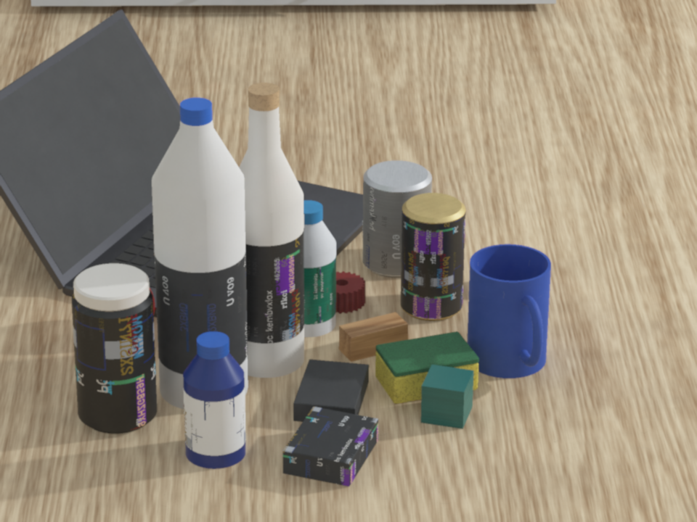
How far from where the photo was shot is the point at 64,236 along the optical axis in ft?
8.26

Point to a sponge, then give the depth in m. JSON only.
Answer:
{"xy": [417, 360], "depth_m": 2.308}

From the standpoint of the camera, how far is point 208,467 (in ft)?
7.23

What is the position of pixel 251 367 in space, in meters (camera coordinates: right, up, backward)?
(-0.097, -0.107, -2.347)

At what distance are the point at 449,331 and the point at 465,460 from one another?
246 mm

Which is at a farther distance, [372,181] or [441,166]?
[441,166]

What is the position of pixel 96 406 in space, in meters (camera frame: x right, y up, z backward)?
(-0.242, -0.140, -2.238)

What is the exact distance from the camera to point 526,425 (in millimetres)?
2274

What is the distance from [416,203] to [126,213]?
0.37m

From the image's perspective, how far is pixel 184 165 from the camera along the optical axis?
218.5cm

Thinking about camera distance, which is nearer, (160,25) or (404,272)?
(404,272)

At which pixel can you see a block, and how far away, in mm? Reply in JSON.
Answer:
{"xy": [446, 396], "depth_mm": 2255}

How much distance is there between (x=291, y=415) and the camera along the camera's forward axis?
228.7 centimetres

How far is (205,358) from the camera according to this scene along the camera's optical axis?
216.3 centimetres

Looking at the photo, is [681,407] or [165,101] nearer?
[681,407]

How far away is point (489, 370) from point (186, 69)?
2.779 ft

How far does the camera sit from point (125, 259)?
2.54 metres

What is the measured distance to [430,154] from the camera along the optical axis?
2814mm

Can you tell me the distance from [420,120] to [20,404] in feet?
2.60
